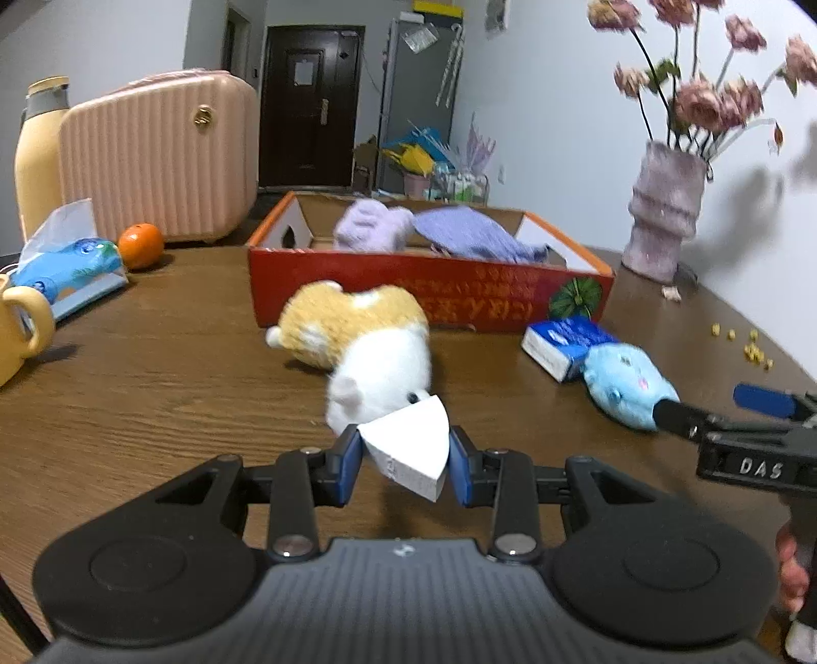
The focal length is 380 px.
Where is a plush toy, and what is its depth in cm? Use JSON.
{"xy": [373, 335], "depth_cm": 22.7}
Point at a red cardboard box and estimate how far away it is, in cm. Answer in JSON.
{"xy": [480, 296], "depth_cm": 31.5}
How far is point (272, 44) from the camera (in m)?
3.33
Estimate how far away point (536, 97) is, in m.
1.35
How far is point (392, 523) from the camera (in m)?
0.17
